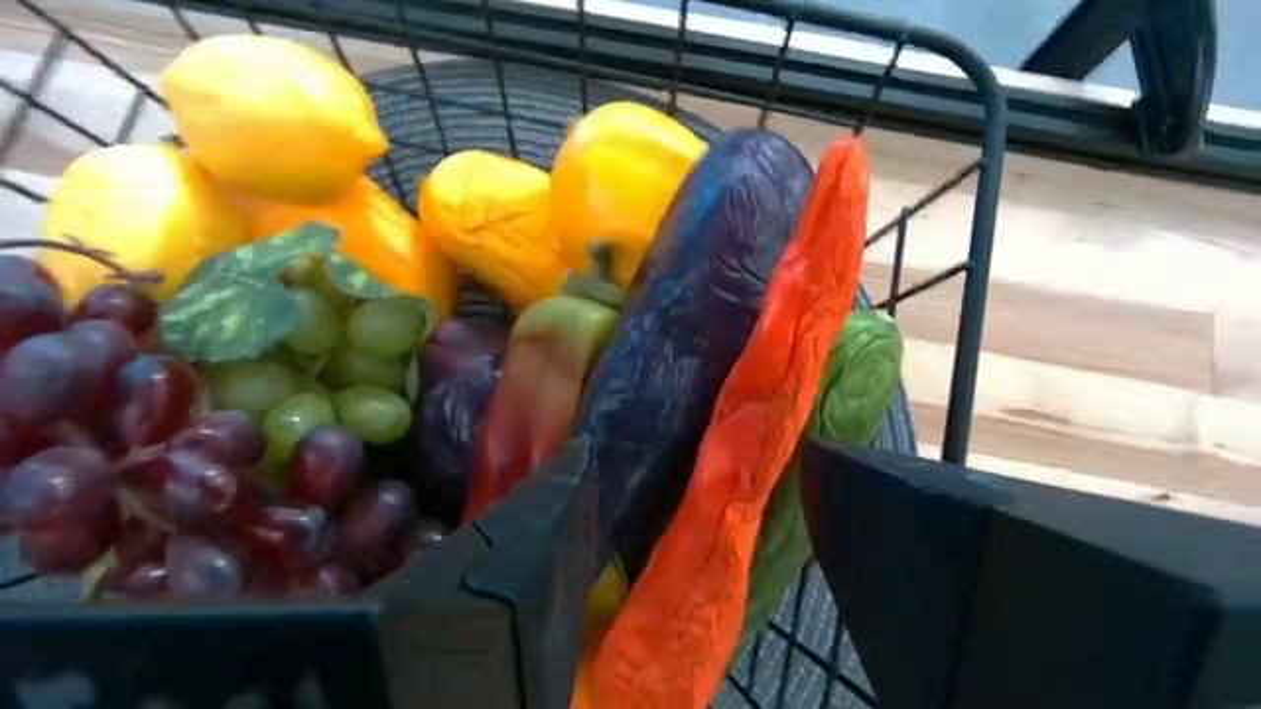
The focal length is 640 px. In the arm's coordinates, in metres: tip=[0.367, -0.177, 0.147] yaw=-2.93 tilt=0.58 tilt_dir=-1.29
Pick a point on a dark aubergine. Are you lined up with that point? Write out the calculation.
Dark aubergine: at (690, 318)
Going straight down, the gripper lands at: (698, 472)
Error right in the picture ≈ -0.001 m
Error up in the picture ≈ 0.033 m
Picture right, in the arm's axes = (cos(yaw), sin(yaw)) = (cos(-2.93), sin(-2.93)) = (-0.978, -0.210)
Picture up, in the arm's axes = (-sin(yaw), cos(yaw)) = (0.210, -0.978)
Move = error right × picture right + error up × picture up = -0.001 × (-0.978, -0.210) + 0.033 × (0.210, -0.978) = (0.008, -0.032) m
Target = tip + move = (0.367, -0.177) + (0.008, -0.032) = (0.375, -0.209) m
Distance to move = √(0.008² + (-0.032)²) = 0.033 m
Lined up (within 0.02 m)? 0.033 ≥ 0.02, so no
